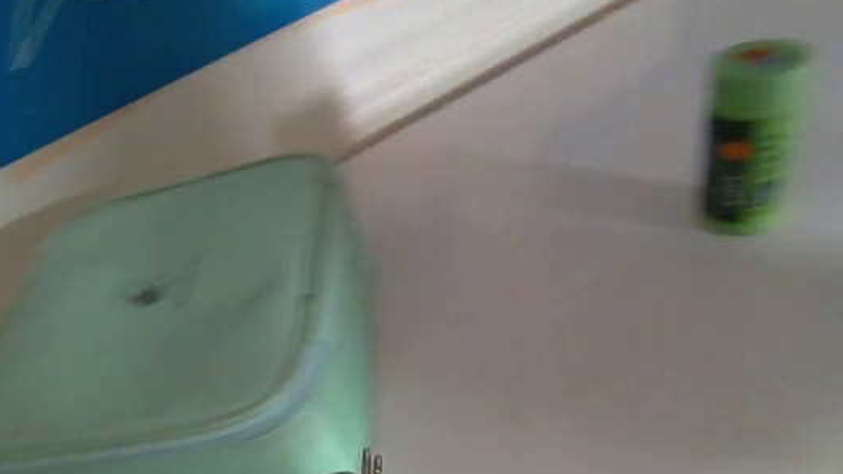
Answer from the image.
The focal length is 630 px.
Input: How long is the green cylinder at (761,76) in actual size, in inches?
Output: 4.4 in
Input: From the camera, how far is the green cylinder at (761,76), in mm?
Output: 338 mm
